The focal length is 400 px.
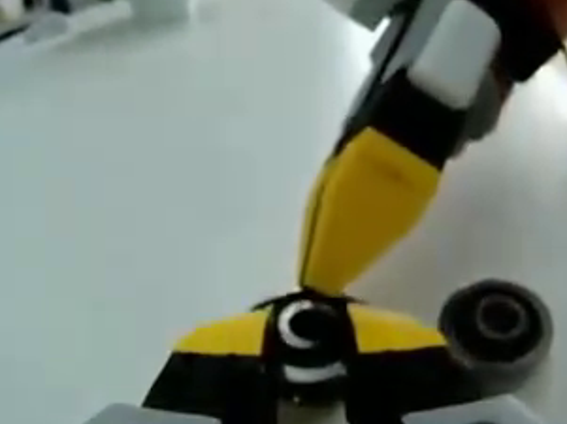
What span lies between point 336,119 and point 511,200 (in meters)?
0.144

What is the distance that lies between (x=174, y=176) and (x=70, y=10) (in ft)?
4.339

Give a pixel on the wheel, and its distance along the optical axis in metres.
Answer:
[304,338], 0.125 metres

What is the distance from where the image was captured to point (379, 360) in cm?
8.8

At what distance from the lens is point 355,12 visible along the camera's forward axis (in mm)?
167

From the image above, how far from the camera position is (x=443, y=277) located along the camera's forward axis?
163mm

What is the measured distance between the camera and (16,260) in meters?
0.188

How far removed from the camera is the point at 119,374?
0.138 meters

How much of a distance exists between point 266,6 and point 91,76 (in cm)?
41.3

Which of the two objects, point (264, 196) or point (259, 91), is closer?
point (264, 196)

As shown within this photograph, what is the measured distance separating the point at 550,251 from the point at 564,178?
7.1 centimetres

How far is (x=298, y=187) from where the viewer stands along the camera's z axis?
22.6 cm

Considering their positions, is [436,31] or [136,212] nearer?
[436,31]

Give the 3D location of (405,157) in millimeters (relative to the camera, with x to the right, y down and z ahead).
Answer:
(34, -14, 107)

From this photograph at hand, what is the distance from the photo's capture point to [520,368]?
0.107 m

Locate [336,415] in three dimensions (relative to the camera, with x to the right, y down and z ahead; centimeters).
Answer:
(1.6, 6.9, 12.1)

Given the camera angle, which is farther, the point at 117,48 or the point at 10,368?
the point at 117,48

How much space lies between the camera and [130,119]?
0.321 meters
